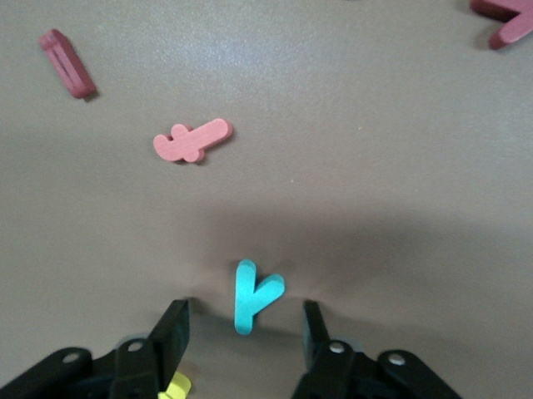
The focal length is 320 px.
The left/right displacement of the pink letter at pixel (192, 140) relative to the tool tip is 2.2 cm left.
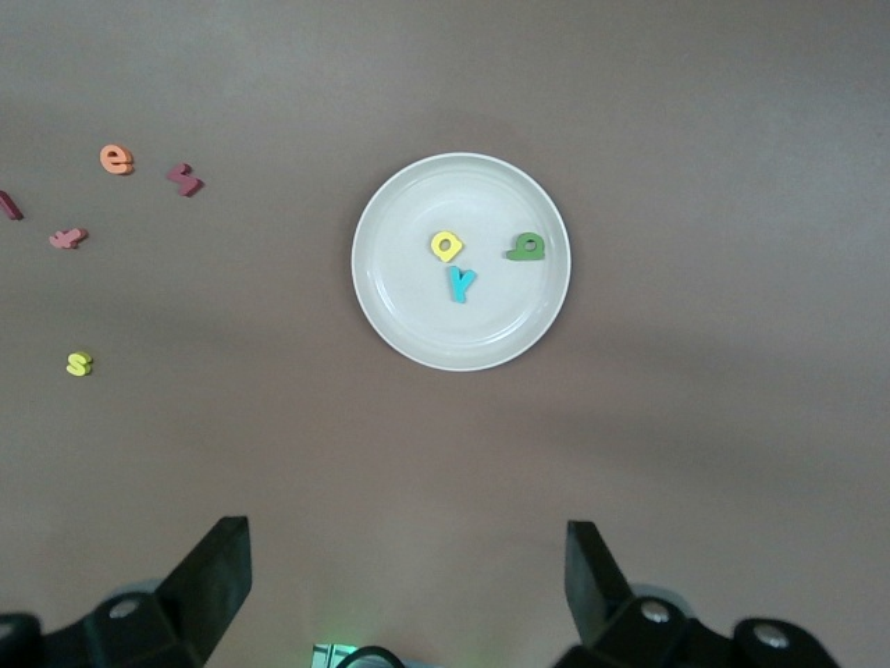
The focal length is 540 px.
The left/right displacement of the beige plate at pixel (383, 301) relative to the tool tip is 4.8 cm left.
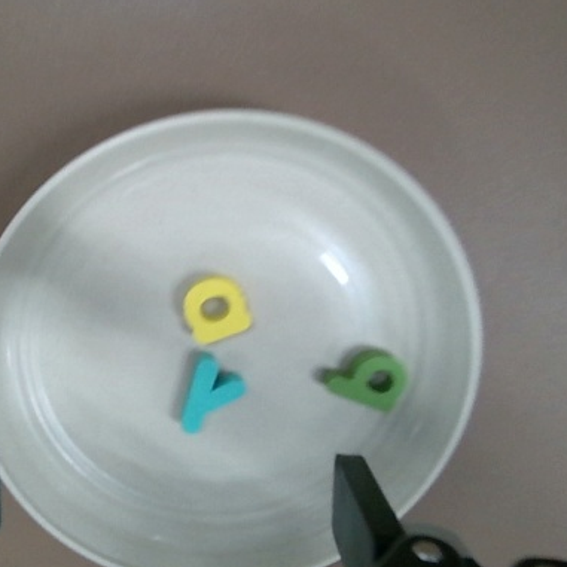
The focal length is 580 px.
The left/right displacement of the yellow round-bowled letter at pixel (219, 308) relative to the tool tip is 1.6 cm right.
